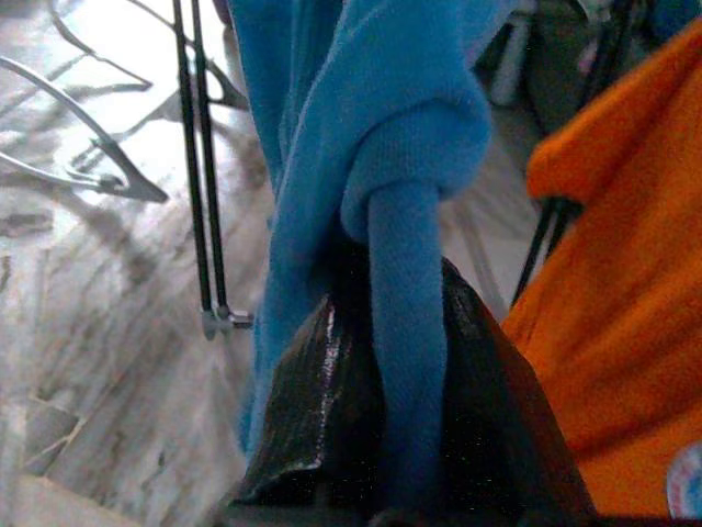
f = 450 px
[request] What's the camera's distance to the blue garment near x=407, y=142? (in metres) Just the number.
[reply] 0.063
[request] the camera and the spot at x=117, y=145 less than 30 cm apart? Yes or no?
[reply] no
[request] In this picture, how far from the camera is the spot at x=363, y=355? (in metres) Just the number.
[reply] 0.060
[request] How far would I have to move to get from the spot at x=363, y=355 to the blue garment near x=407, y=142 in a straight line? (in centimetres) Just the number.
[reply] 3.0
